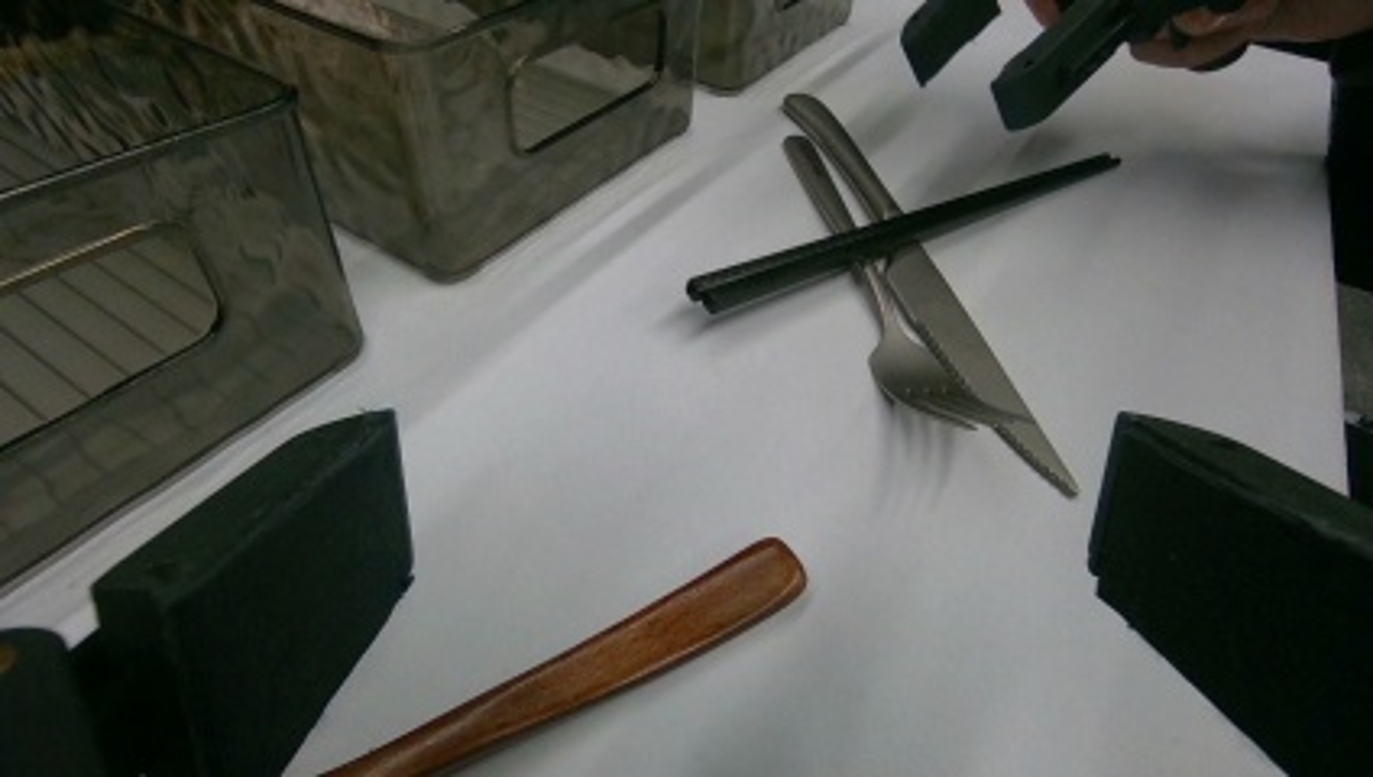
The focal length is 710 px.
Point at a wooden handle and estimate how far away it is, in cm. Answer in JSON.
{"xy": [616, 658], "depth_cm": 14.9}
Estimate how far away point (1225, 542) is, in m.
0.065
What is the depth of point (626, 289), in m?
0.237
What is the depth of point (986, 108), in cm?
35.2
